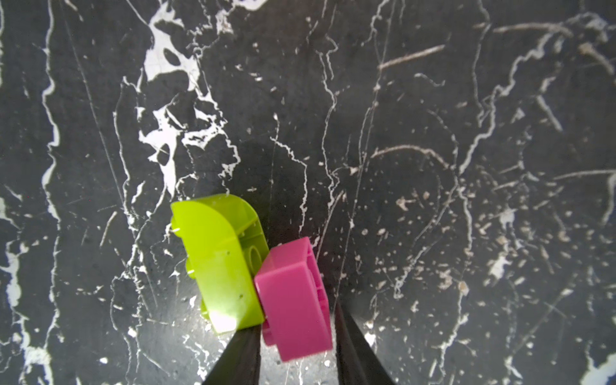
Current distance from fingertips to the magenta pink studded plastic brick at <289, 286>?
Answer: ~3.4 cm.
